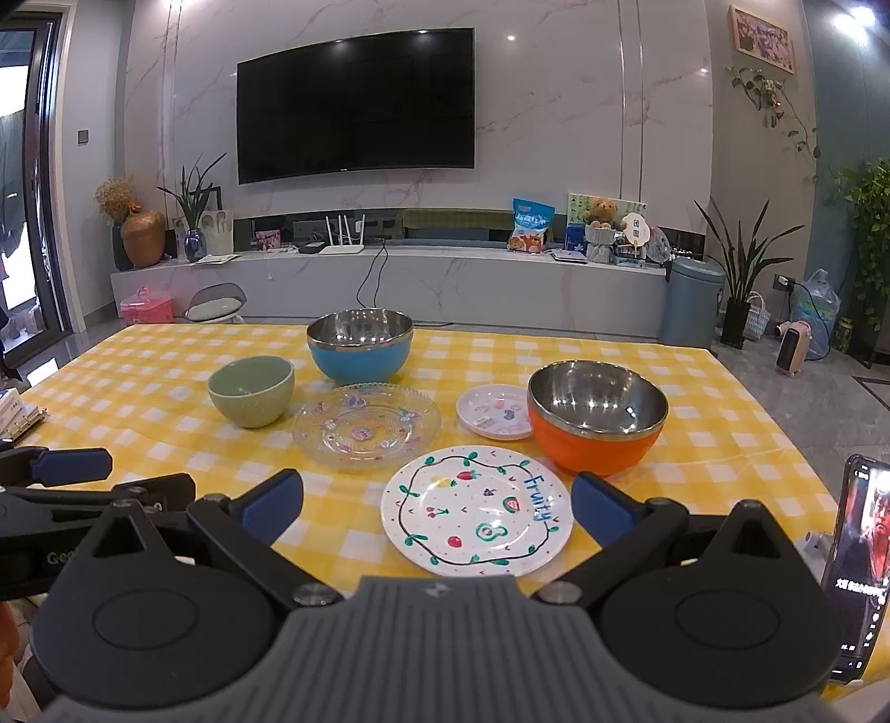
Query: I'm wondering whether the blue steel-lined bowl is less wide than 90 mm.
Result: No
Query: Tell me how far into the scene the small pink plate sits, measured from the camera.
Result: 428 mm
